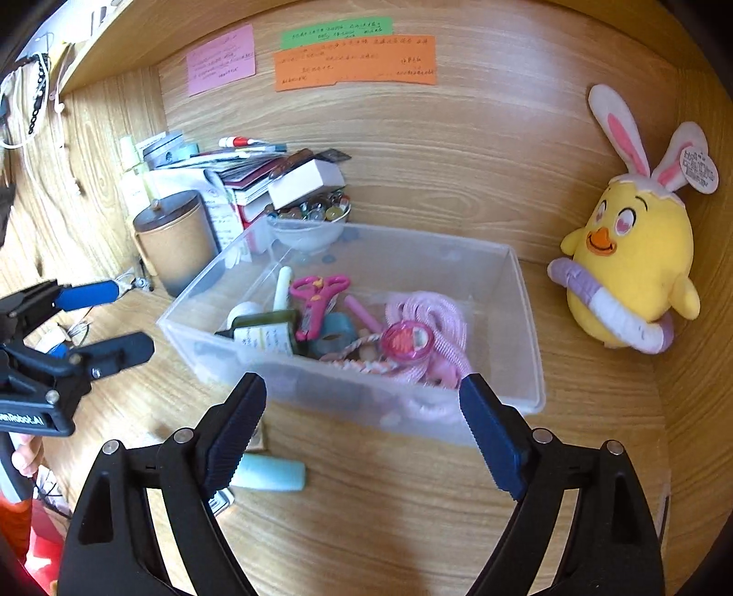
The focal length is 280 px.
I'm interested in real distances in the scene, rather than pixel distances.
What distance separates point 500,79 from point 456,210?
183mm

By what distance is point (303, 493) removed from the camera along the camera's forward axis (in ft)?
0.518

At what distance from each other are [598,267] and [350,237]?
243 mm

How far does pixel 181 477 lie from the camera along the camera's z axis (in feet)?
0.164

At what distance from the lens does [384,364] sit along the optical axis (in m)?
0.185

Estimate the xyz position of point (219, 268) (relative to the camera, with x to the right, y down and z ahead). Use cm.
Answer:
(-12.6, -3.1, 22.9)

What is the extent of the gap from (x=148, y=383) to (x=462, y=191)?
0.419m

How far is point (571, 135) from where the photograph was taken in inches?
8.37

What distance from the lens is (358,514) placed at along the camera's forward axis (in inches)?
5.77

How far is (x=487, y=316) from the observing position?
26.7 centimetres

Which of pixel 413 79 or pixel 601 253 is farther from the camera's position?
pixel 413 79

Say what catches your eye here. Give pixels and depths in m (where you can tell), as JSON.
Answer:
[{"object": "white tube", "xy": [281, 287], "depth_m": 0.291}, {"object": "yellow bunny-eared plush", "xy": [627, 257]}, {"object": "green bottle", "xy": [263, 328], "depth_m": 0.194}, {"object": "round pink tin", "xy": [405, 339], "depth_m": 0.186}, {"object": "white box", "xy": [304, 181], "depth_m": 0.300}, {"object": "clear plastic bin", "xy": [527, 321]}]

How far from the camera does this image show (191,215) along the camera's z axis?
0.865 feet

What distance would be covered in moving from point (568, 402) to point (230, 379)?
0.959ft

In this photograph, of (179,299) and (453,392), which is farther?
(179,299)

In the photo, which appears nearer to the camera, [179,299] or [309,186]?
[179,299]

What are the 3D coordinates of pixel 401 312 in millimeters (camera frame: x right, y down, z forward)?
(33, 7, 231)

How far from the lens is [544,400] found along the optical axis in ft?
0.399
